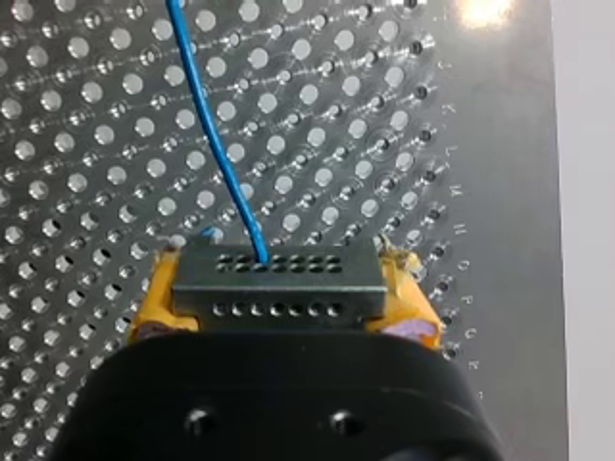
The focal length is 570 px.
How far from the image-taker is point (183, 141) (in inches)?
10.84

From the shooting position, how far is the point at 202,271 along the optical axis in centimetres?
11.8

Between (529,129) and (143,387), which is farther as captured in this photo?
(529,129)

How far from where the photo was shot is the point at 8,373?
312 millimetres

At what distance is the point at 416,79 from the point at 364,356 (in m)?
0.21

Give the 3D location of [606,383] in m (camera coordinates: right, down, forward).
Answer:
(0.172, 0.088, 0.342)

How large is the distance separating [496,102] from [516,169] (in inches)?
1.36

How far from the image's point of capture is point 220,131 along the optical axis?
0.28 metres

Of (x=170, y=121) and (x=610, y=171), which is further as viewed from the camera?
(x=610, y=171)

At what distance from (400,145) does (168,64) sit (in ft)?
0.38

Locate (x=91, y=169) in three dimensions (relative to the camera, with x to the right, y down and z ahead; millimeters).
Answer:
(-106, -30, 278)

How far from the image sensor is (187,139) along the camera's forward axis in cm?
27.5

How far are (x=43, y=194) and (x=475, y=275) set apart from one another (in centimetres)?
22.4

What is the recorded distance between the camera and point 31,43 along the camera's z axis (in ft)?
0.85

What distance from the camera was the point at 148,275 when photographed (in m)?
0.30

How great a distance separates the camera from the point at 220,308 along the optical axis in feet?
0.39

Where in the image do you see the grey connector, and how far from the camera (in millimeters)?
[273, 287], 115 millimeters

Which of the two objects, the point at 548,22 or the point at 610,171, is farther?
the point at 610,171
